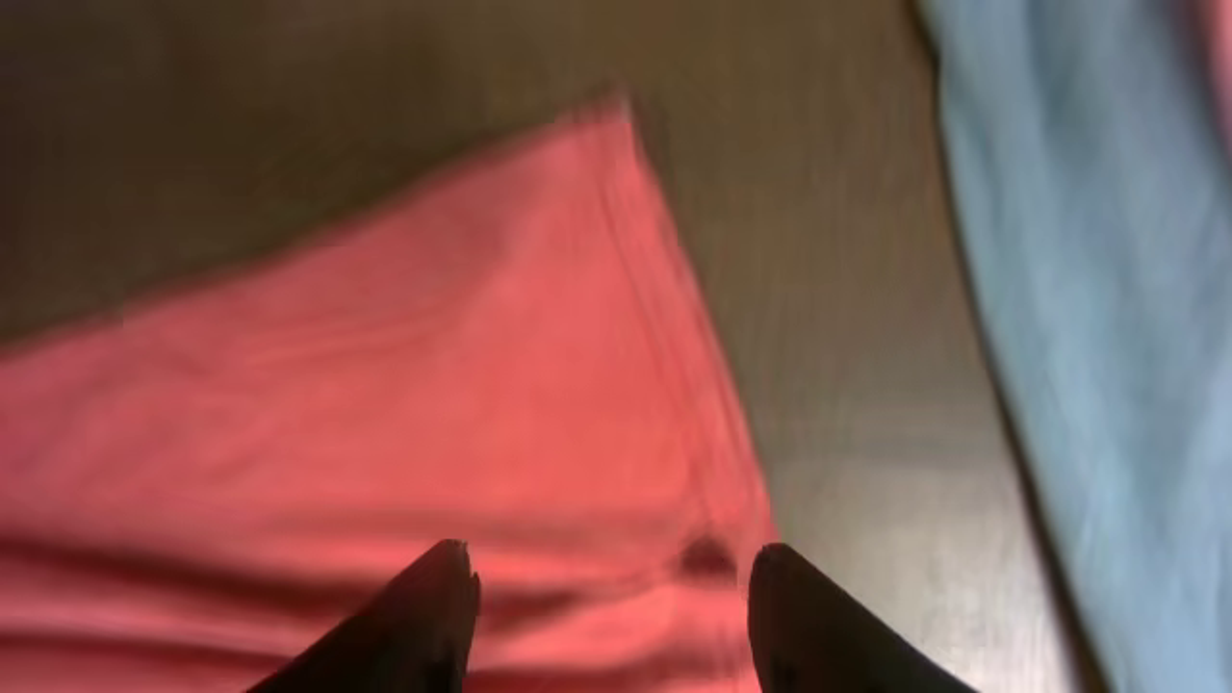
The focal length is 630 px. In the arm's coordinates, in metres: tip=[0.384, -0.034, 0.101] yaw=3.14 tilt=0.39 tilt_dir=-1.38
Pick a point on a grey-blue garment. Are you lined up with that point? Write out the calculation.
Grey-blue garment: pixel (1084, 145)
Spot straight below the gripper: (637, 435)
Error right in the picture ~ 0.128 m
Error up in the picture ~ 0.088 m
Picture right, in the arm's axes = (cos(yaw), sin(yaw)) = (cos(3.14), sin(3.14)) = (-1.000, 0.002)
Picture up, in the arm's axes = (-sin(yaw), cos(yaw)) = (-0.002, -1.000)
Move = error right * picture right + error up * picture up = 0.128 * (-1.000, 0.002) + 0.088 * (-0.002, -1.000) = (-0.128, -0.088) m
Goal = tip + move = (0.384, -0.034) + (-0.128, -0.088) = (0.256, -0.122) m
Distance to move = sqrt((-0.128)**2 + (-0.088)**2) = 0.155 m
Lined up (within 0.02 m)? 0.155 >= 0.02, so no
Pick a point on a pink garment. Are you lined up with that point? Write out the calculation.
Pink garment: pixel (451, 378)
Spot straight below the gripper: (637, 435)
Error right in the picture ~ -0.062 m
Error up in the picture ~ 0.018 m
Picture right, in the arm's axes = (cos(yaw), sin(yaw)) = (cos(3.14), sin(3.14)) = (-1.000, 0.002)
Picture up, in the arm's axes = (-sin(yaw), cos(yaw)) = (-0.002, -1.000)
Move = error right * picture right + error up * picture up = -0.062 * (-1.000, 0.002) + 0.018 * (-0.002, -1.000) = (0.062, -0.018) m
Goal = tip + move = (0.384, -0.034) + (0.062, -0.018) = (0.446, -0.052) m
Distance to move = sqrt(0.062**2 + (-0.018)**2) = 0.065 m
Lined up (within 0.02 m)? 0.065 >= 0.02, so no
